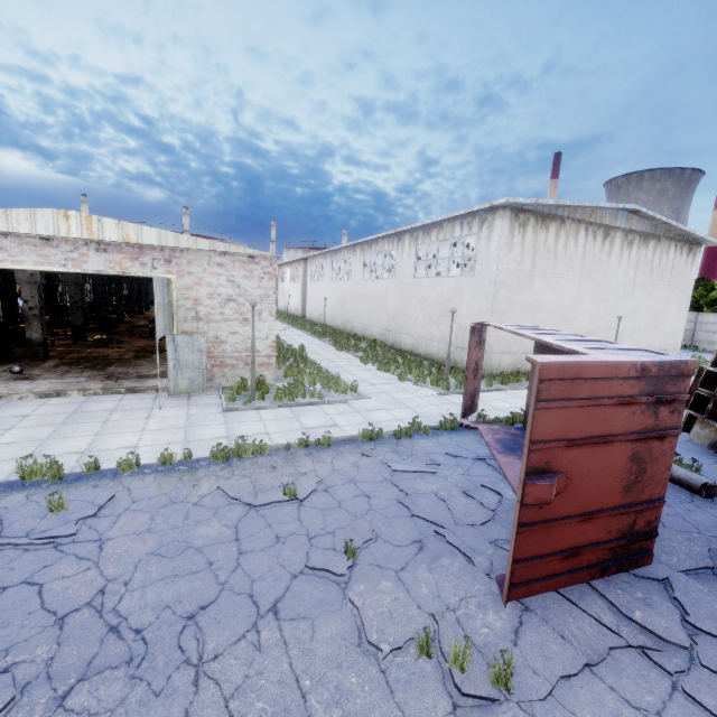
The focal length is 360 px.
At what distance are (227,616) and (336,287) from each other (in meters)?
33.0

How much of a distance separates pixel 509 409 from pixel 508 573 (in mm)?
9180

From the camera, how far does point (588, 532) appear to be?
15.6 feet

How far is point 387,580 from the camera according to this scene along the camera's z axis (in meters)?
4.81

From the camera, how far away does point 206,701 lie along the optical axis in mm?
3307

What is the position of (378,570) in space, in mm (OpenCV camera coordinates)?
(272, 2945, 4973)

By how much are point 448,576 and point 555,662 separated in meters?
1.43

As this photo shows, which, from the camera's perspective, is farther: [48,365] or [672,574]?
[48,365]

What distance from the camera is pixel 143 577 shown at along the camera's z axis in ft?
15.3

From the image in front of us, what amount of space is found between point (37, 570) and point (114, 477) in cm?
241

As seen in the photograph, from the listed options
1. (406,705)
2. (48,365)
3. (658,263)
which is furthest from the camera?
(658,263)

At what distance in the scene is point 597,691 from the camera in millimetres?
3572

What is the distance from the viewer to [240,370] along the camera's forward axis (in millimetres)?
13844

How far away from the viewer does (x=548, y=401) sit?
411 centimetres

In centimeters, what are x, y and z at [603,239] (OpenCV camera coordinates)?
(1281, -625, 1877)

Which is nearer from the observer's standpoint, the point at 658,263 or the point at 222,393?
the point at 222,393

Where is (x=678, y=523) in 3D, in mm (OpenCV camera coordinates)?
(5771, 2982, 6469)

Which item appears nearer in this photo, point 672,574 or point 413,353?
point 672,574

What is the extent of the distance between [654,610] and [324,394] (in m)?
9.76

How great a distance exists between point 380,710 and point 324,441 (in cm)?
577

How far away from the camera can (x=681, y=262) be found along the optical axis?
71.8 ft

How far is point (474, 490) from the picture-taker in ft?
23.5

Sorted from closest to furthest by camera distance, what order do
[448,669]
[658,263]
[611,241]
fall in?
[448,669] → [611,241] → [658,263]
